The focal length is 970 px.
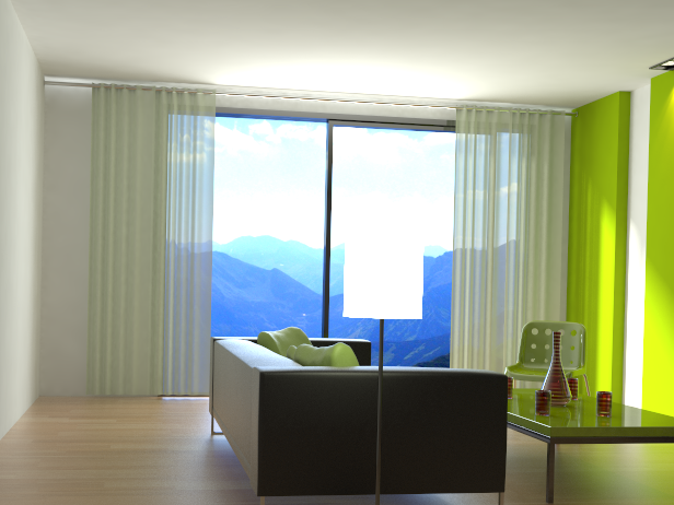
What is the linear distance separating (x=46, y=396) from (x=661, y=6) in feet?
18.0

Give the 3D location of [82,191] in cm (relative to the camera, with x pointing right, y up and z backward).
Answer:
(-212, 50, -809)

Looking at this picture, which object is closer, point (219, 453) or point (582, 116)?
point (219, 453)

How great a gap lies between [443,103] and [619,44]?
2.32 meters

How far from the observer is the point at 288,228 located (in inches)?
579

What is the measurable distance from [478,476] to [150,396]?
15.8 ft

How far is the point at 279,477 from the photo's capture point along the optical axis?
3685 mm

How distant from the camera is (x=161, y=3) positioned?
19.3 feet

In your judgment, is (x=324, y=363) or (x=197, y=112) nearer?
(x=324, y=363)

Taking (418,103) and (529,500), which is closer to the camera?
(529,500)

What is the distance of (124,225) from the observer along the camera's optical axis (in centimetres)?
802

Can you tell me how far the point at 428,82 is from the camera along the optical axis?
7943 mm

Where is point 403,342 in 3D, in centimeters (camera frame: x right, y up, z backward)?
(100, -137, -1472)

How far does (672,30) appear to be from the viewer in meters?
6.26

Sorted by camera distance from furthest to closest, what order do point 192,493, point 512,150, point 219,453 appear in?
point 512,150 → point 219,453 → point 192,493

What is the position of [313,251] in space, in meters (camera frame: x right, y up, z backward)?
(-0.36, 0.00, -14.75)

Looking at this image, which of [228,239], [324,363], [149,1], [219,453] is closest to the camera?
[324,363]

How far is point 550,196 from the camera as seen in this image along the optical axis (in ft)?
28.8

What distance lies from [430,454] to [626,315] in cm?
471

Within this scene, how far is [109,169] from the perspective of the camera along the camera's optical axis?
26.2ft

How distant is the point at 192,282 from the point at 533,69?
322 cm

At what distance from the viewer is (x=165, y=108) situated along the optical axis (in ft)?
26.6

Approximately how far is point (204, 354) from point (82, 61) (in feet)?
8.35
